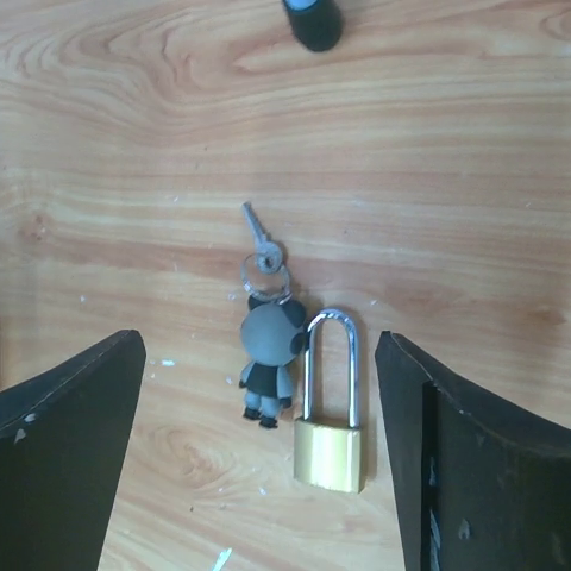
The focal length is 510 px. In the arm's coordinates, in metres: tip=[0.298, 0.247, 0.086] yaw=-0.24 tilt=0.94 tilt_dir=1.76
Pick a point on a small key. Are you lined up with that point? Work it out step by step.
Small key: at (269, 250)
Where the gripper would land if lowered straight down: (344, 317)
Error right in the picture ≈ -0.036 m
Error up in the picture ≈ 0.027 m
Picture right, in the arm's axes = (cos(yaw), sin(yaw)) = (cos(-0.24), sin(-0.24)) = (0.971, -0.238)
Picture up, in the arm's axes = (-sin(yaw), cos(yaw)) = (0.238, 0.971)
Move = error right × picture right + error up × picture up = -0.036 × (0.971, -0.238) + 0.027 × (0.238, 0.971) = (-0.029, 0.035) m
New position = tip + move = (0.298, 0.247) + (-0.029, 0.035) = (0.269, 0.282) m
Distance to move = √((-0.029)² + 0.035²) = 0.045 m
Lined up (within 0.02 m)? 0.045 ≥ 0.02, so no
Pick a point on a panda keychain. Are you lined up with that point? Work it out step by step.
Panda keychain: at (273, 327)
Where the gripper would land if lowered straight down: (344, 317)
Error right in the picture ≈ -0.027 m
Error up in the picture ≈ -0.004 m
Picture right, in the arm's axes = (cos(yaw), sin(yaw)) = (cos(-0.24), sin(-0.24)) = (0.971, -0.238)
Picture up, in the arm's axes = (-sin(yaw), cos(yaw)) = (0.238, 0.971)
Move = error right × picture right + error up × picture up = -0.027 × (0.971, -0.238) + (-0.004) × (0.238, 0.971) = (-0.027, 0.003) m
New position = tip + move = (0.298, 0.247) + (-0.027, 0.003) = (0.271, 0.250) m
Distance to move = √((-0.027)² + 0.003²) = 0.027 m
Lined up (within 0.02 m)? 0.027 ≥ 0.02, so no
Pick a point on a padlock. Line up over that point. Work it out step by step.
Padlock: at (328, 443)
Where the gripper would land if lowered straight down: (344, 317)
Error right in the picture ≈ -0.003 m
Error up in the picture ≈ -0.050 m
Picture right, in the arm's axes = (cos(yaw), sin(yaw)) = (cos(-0.24), sin(-0.24)) = (0.971, -0.238)
Picture up, in the arm's axes = (-sin(yaw), cos(yaw)) = (0.238, 0.971)
Move = error right × picture right + error up × picture up = -0.003 × (0.971, -0.238) + (-0.050) × (0.238, 0.971) = (-0.015, -0.048) m
New position = tip + move = (0.298, 0.247) + (-0.015, -0.048) = (0.283, 0.199) m
Distance to move = √((-0.015)² + (-0.048)²) = 0.050 m
Already lined up (within 0.02 m)? 0.050 ≥ 0.02, so no
